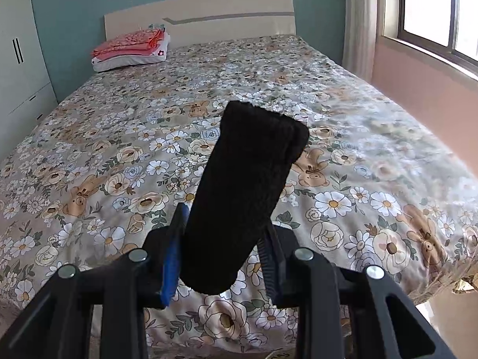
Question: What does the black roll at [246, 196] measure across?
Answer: Around 2.9 centimetres across.

